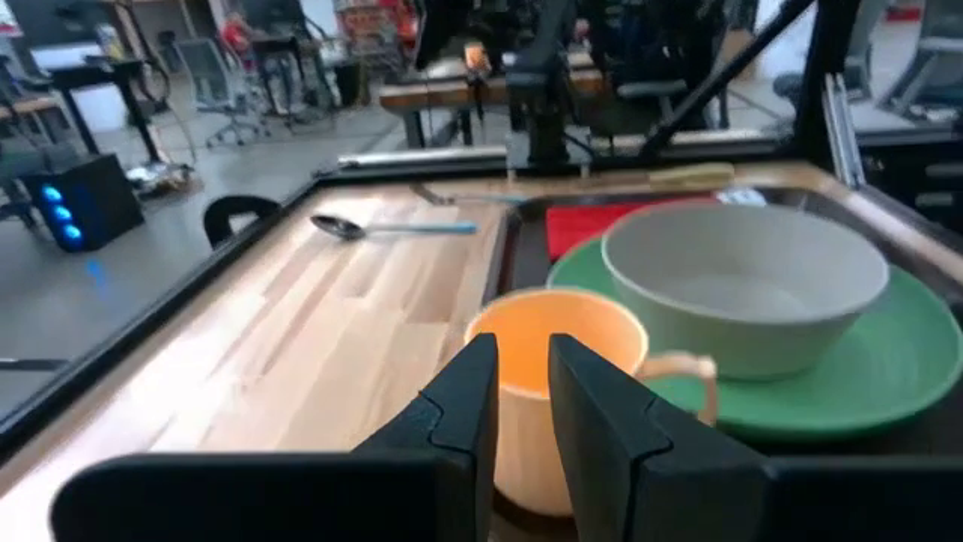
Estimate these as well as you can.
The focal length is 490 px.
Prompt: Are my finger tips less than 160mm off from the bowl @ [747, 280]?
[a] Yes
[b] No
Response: b

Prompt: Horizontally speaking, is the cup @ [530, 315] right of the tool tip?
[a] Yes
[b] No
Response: a

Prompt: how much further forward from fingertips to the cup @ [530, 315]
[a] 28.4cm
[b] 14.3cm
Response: b

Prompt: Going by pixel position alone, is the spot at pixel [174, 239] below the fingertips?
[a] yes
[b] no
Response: b

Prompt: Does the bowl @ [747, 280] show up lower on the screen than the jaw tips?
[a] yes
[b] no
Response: b

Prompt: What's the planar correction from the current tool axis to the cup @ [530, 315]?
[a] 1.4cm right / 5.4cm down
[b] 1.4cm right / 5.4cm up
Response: a

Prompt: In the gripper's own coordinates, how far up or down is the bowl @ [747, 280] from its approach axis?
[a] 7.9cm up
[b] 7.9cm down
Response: b

